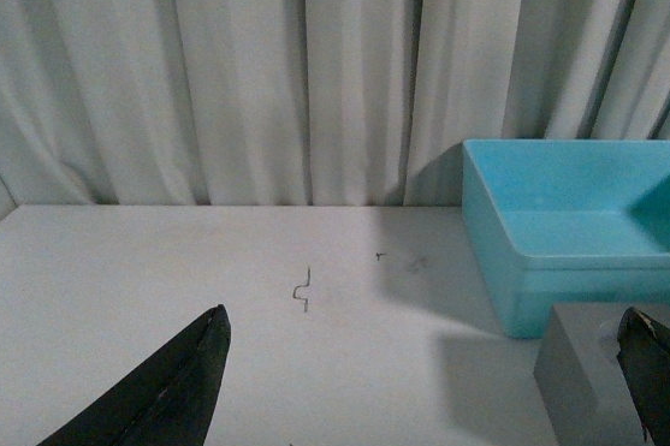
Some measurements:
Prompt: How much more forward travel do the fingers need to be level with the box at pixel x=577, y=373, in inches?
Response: 5.7

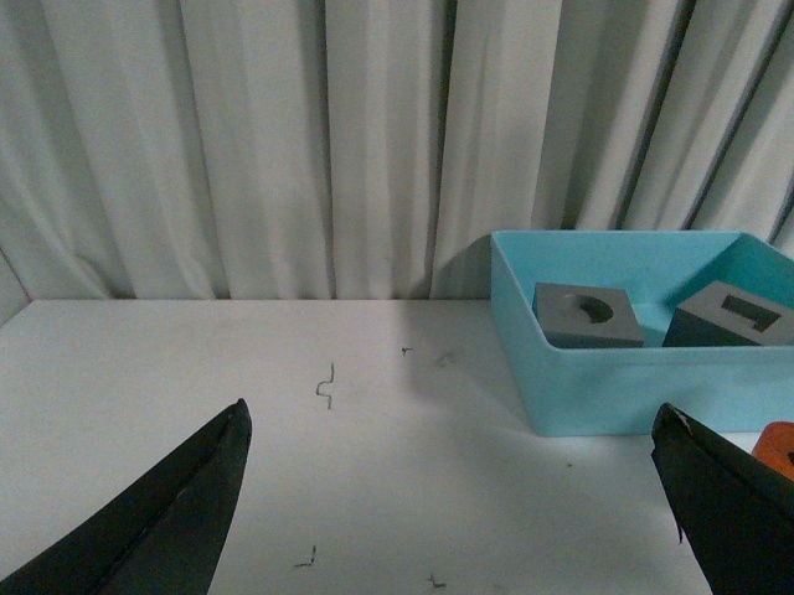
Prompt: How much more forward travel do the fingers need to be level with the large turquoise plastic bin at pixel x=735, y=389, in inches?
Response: 9.5

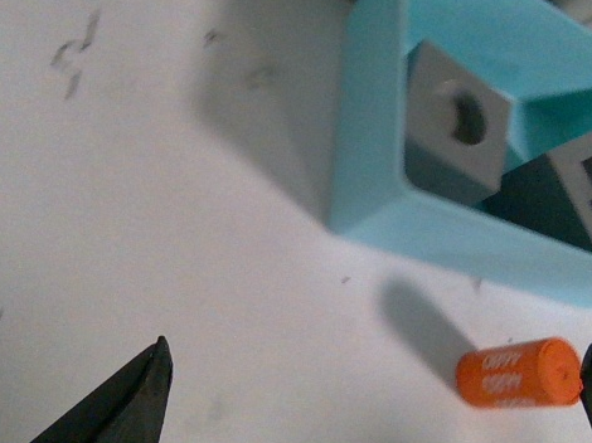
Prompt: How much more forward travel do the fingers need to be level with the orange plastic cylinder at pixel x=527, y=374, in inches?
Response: 6.5

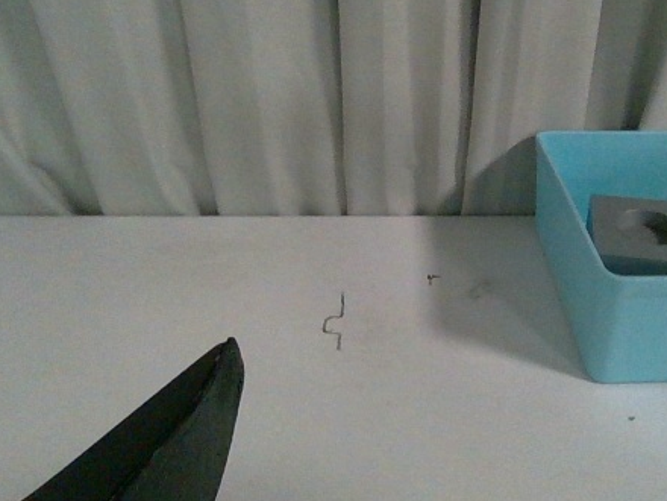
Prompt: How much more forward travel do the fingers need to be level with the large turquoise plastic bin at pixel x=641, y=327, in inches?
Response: 9.4

